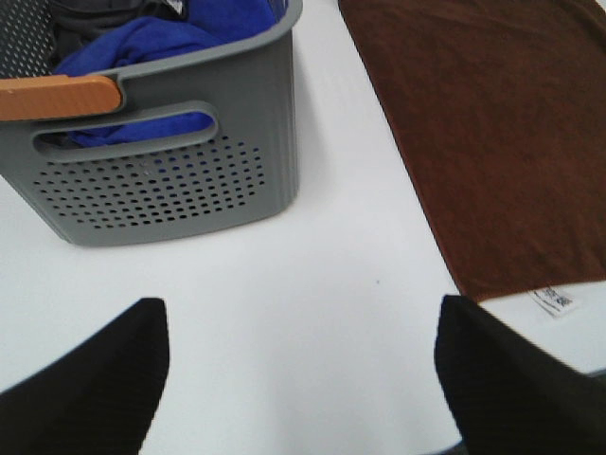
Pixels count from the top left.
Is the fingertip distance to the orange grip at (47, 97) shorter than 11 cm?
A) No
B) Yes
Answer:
A
